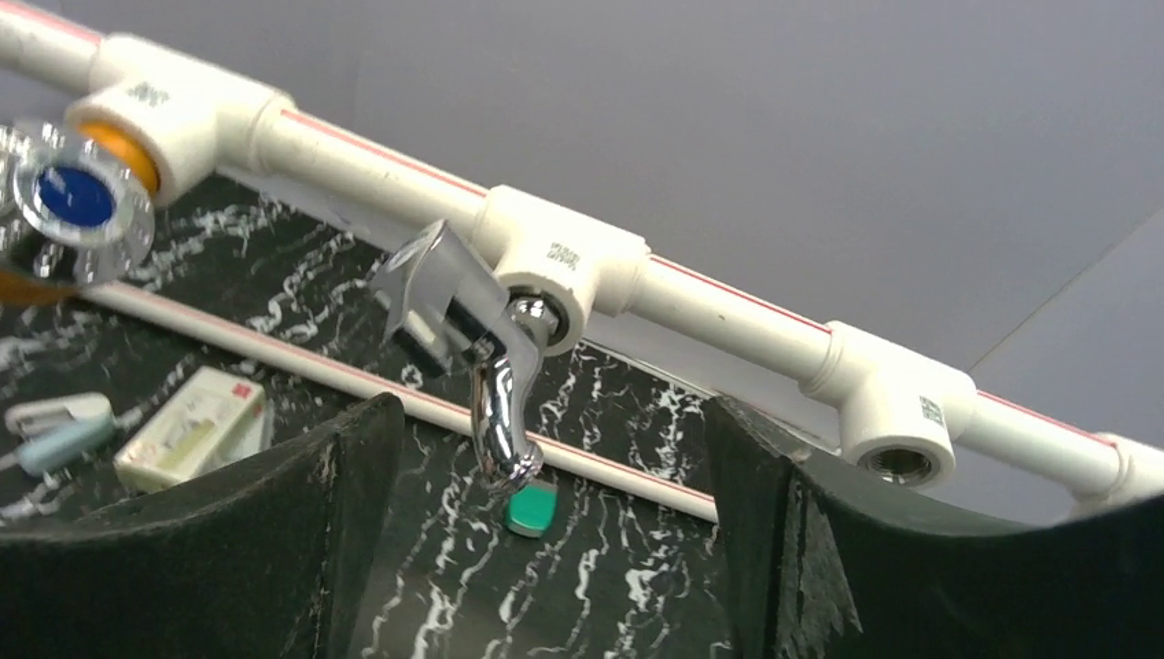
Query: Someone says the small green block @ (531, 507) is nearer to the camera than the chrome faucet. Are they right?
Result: no
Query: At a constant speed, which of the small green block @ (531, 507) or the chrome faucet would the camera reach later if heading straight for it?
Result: the small green block
